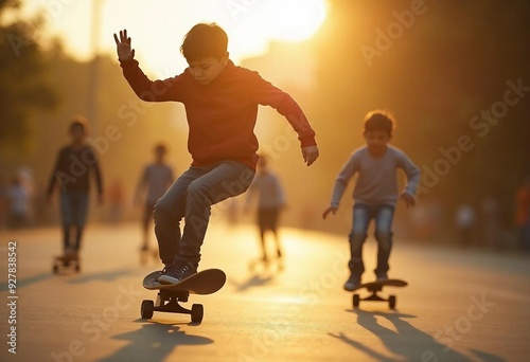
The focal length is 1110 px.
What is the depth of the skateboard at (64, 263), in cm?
1427.3
